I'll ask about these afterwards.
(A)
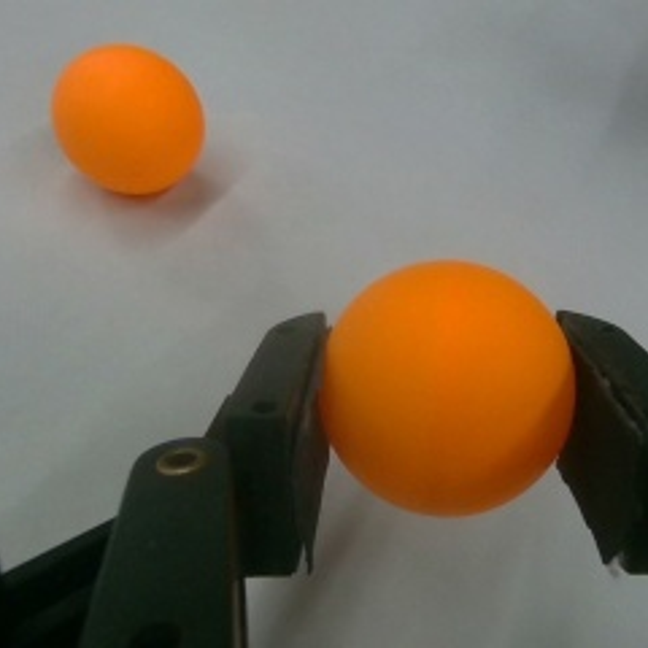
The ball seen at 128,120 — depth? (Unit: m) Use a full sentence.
The picture puts the ball seen at 128,120 at a depth of 0.151 metres.
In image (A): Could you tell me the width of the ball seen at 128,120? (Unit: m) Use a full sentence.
The ball seen at 128,120 measures 0.038 metres across.
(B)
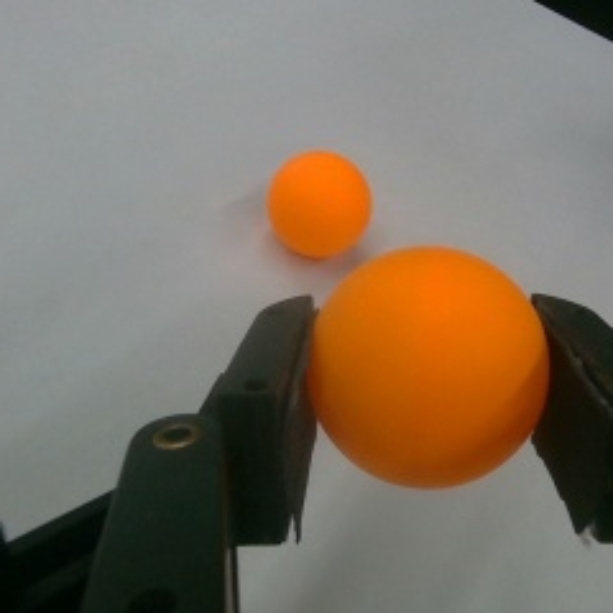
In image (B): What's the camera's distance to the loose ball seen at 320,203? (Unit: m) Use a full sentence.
The camera is separated from the loose ball seen at 320,203 by 0.197 metres.
